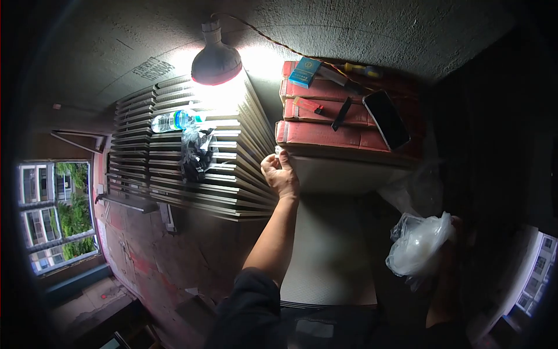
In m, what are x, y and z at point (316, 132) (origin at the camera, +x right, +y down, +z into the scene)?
(0.059, -0.113, 0.439)

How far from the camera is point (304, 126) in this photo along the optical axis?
1.447 ft

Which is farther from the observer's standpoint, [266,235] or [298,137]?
[298,137]

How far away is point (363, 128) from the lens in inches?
16.75

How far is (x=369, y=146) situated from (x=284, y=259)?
1.126ft

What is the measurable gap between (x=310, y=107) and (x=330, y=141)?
10.1 cm

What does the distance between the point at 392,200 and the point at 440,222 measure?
51.0 cm

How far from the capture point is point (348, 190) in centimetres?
93.9

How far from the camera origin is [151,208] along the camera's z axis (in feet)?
4.547

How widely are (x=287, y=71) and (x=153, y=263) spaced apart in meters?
2.217

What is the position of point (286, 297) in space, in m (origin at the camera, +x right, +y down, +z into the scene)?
(-0.024, 0.431, 0.541)

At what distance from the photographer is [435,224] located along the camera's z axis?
223 millimetres

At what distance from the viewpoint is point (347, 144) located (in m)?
0.429

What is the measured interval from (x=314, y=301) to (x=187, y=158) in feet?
2.041

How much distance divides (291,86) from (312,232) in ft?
2.383

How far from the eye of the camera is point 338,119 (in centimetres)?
42.7

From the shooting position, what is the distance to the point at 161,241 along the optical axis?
1415 mm

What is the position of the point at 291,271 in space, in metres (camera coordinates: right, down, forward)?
(-0.004, 0.390, 0.674)

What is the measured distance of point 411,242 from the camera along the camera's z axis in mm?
249
